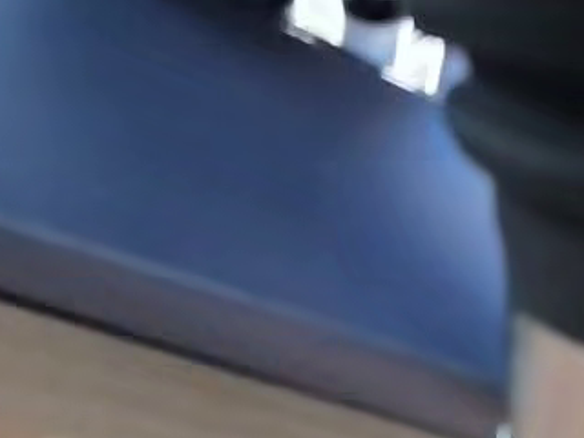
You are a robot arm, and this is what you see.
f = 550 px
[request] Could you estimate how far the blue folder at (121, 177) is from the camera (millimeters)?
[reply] 84 millimeters
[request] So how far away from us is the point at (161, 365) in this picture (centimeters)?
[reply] 9.7 centimeters
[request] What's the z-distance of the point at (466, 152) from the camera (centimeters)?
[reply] 6.0 centimeters
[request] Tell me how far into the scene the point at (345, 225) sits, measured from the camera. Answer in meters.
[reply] 0.087 meters
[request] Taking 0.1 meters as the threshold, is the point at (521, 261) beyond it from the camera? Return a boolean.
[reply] false
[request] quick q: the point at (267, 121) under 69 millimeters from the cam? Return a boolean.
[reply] false
